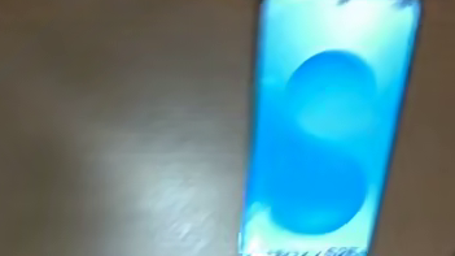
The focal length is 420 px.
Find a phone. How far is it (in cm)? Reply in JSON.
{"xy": [336, 35], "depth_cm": 19.3}
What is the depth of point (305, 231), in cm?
23.6
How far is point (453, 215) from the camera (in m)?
0.25
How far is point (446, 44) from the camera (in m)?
0.21
